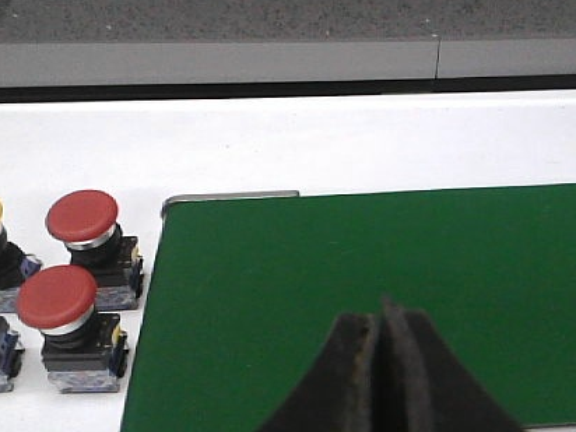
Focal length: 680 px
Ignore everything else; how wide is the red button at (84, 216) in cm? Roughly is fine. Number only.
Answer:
4
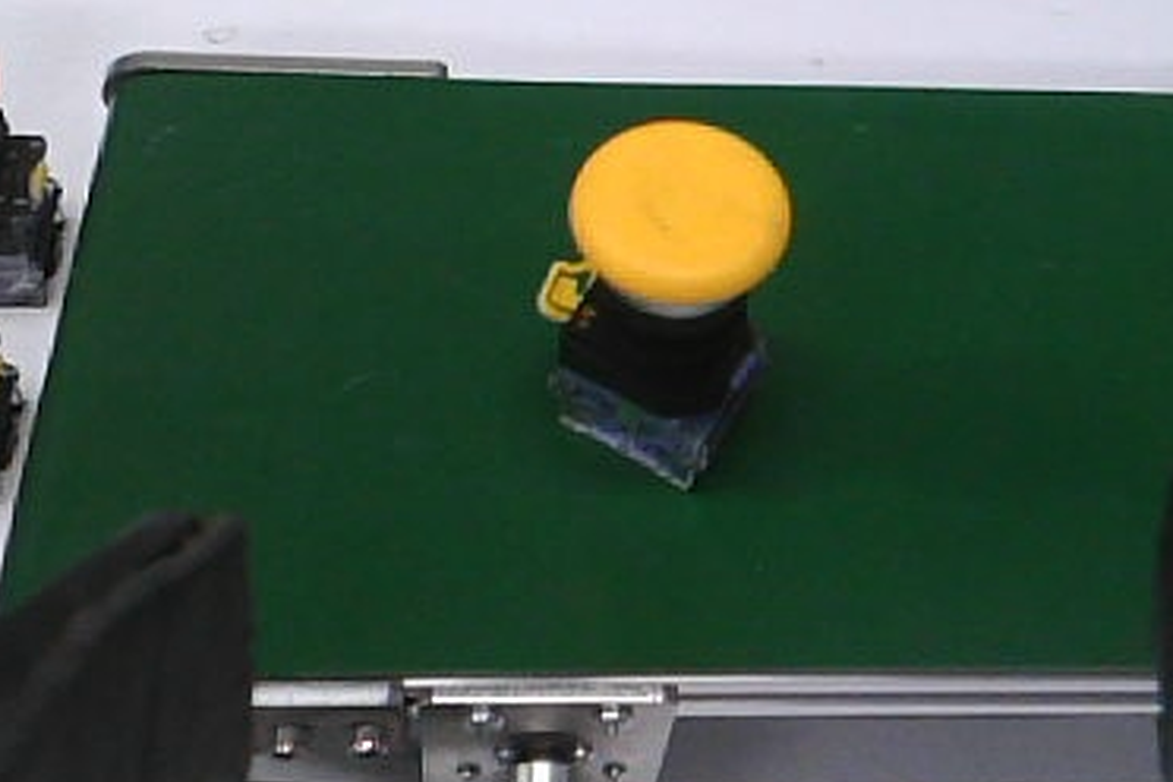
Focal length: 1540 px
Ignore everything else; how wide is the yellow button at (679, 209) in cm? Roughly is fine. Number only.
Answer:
4
